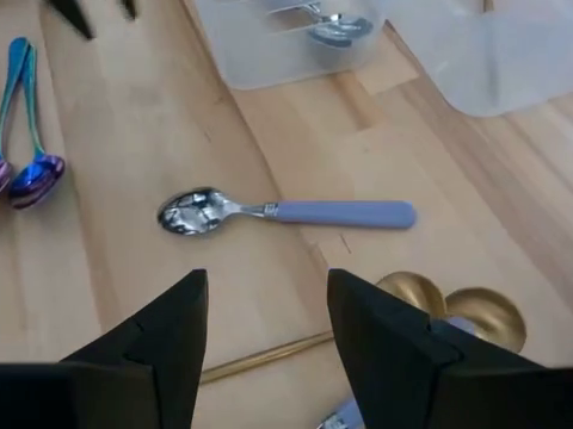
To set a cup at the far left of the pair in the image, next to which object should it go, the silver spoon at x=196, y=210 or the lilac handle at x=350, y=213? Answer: the silver spoon
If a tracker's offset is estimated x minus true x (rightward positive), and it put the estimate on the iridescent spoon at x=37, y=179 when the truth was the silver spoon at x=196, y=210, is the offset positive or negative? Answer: negative
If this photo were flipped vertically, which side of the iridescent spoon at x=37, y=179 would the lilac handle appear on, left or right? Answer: right
